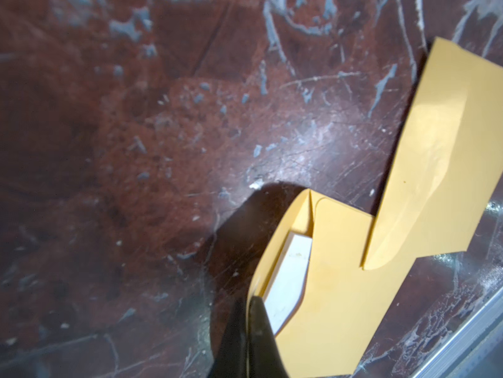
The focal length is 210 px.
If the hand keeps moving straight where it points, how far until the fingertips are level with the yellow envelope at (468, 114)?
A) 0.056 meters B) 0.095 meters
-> A
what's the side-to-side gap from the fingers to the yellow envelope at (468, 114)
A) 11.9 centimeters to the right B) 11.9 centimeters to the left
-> A
